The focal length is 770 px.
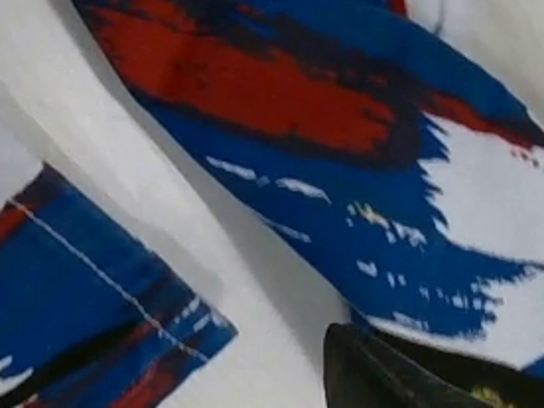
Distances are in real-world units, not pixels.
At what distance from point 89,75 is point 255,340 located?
0.342 ft

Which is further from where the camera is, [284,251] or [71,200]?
[284,251]

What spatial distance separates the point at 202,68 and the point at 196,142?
1.9 cm

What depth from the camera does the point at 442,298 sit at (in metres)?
0.239

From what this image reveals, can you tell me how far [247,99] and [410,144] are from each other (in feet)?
0.165

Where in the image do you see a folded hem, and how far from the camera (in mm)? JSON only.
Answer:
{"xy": [22, 188], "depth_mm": 198}

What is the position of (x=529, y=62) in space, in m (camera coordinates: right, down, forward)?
(0.085, -0.047, 0.273)

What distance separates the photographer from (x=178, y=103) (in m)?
0.202

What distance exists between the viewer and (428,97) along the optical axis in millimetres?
228

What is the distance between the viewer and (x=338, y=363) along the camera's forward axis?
13.6 cm

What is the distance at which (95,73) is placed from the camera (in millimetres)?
202

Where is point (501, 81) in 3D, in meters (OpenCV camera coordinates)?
(0.075, -0.040, 0.269)

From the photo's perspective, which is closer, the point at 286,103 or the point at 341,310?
the point at 286,103

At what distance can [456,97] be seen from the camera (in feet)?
0.766

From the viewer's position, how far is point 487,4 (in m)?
0.257

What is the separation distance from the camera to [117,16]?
0.190 metres

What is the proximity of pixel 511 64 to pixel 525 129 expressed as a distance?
0.030 meters
